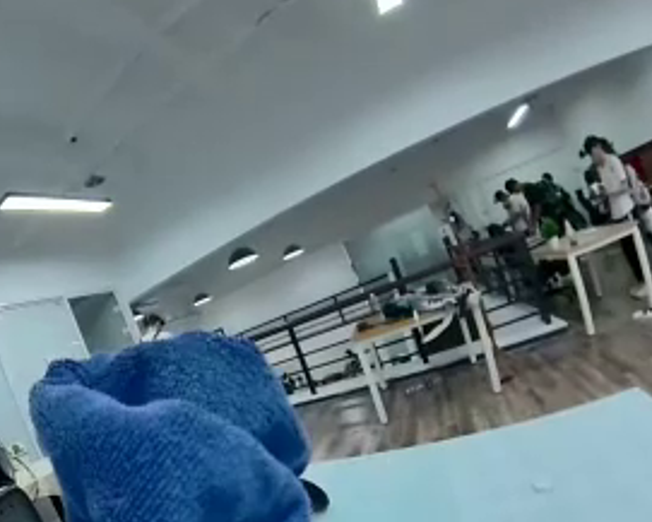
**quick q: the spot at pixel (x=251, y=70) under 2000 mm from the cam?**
no

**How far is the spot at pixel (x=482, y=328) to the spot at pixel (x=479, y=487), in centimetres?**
231.6

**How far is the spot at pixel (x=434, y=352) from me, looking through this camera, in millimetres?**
4302

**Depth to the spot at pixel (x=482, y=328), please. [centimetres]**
278.7

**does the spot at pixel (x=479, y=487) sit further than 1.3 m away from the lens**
no

